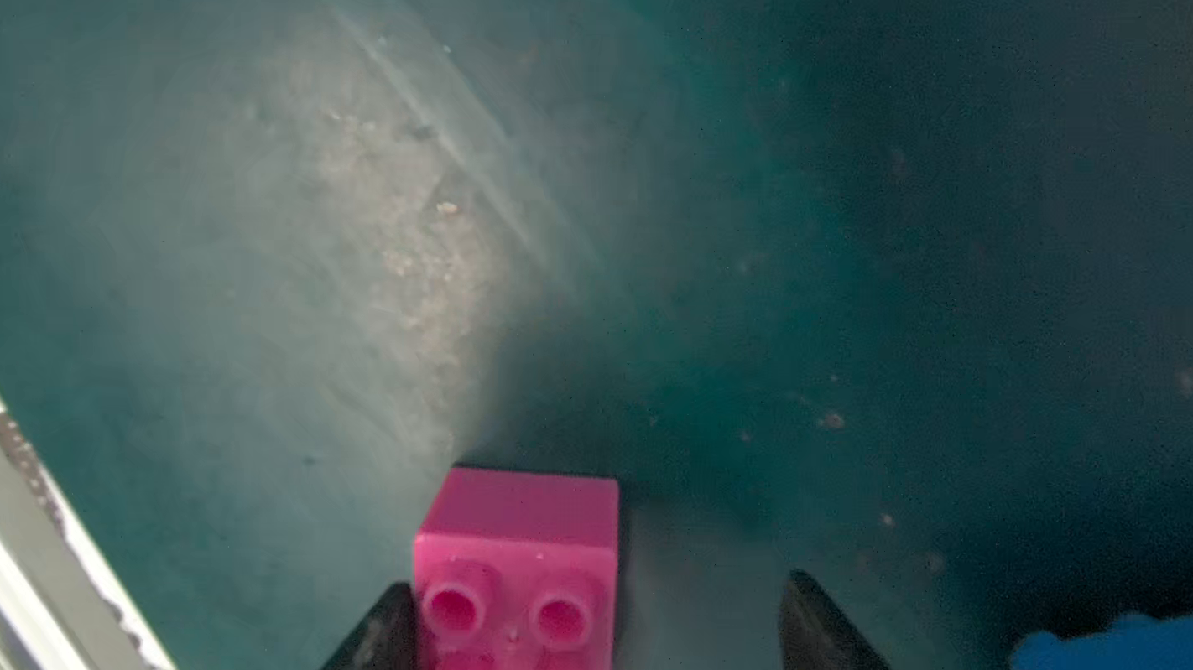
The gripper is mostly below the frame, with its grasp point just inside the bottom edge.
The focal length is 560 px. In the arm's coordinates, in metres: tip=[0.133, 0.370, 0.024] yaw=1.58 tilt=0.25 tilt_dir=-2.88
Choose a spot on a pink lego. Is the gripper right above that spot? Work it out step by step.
Pink lego: at (518, 609)
Going straight down, the gripper lands at: (579, 611)
Offset right in the image ~ -0.009 m
Offset up in the image ~ 0.006 m
Image right, in the arm's axes = (cos(yaw), sin(yaw)) = (cos(1.58), sin(1.58)) = (-0.009, 1.000)
Image up, in the arm's axes = (-sin(yaw), cos(yaw)) = (-1.000, -0.009)
Move = offset right * image right + offset up * image up = -0.009 * (-0.009, 1.000) + 0.006 * (-1.000, -0.009) = (-0.006, -0.009) m
Goal = tip + move = (0.133, 0.370) + (-0.006, -0.009) = (0.127, 0.361) m
Distance to move = sqrt((-0.006)**2 + (-0.009)**2) = 0.011 m
Lined up (within 0.02 m)? 0.011 < 0.02, so yes
